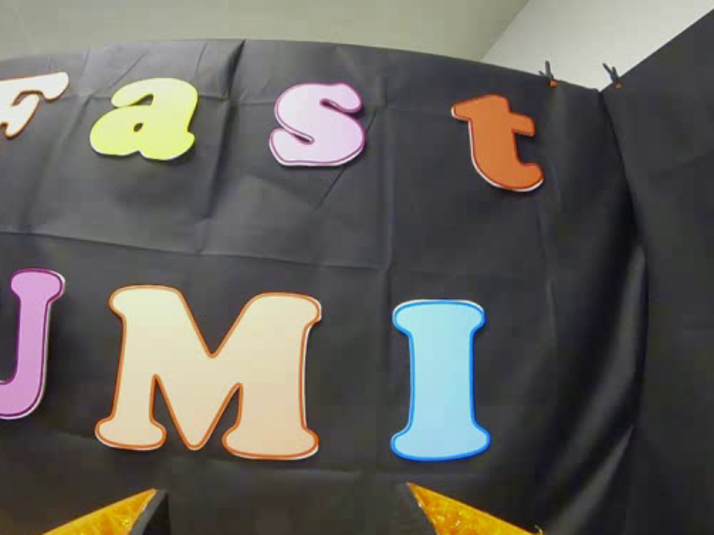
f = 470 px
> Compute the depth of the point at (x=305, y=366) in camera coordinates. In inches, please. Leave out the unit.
29.3
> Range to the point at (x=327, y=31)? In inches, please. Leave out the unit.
87.1
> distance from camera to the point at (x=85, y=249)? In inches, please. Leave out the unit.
28.4
